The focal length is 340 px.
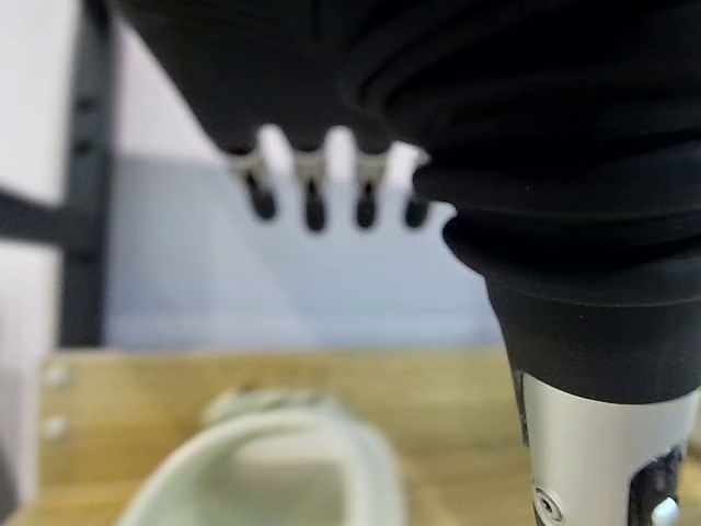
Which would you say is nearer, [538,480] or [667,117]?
[667,117]

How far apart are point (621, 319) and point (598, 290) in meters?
0.017

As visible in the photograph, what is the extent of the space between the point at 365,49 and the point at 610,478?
0.117 metres

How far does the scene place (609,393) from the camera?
79mm

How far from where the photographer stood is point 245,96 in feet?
0.276

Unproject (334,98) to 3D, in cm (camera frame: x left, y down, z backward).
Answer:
(0.6, -4.4, -8.1)

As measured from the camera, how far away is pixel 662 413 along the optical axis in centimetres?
7.8

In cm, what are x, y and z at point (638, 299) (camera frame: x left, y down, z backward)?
(-4.9, 0.3, -6.0)

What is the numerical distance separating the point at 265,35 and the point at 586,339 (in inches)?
3.57

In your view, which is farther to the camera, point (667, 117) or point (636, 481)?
point (636, 481)

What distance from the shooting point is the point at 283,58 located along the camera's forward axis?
7.0cm

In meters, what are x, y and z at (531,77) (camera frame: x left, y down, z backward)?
(-0.026, -0.031, -0.051)

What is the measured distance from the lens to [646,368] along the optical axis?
0.074 meters

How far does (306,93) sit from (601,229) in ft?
0.224

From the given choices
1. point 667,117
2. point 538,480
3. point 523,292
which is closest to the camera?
point 667,117

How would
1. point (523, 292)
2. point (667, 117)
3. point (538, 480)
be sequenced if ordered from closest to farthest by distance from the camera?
point (667, 117) < point (523, 292) < point (538, 480)

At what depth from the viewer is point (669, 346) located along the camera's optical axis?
0.234 ft

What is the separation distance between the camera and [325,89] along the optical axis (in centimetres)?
7.8

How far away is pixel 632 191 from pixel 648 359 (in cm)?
4.3

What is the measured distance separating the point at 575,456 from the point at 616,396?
0.081 ft

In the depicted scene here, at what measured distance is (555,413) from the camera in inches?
3.56

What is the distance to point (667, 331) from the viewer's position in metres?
0.070
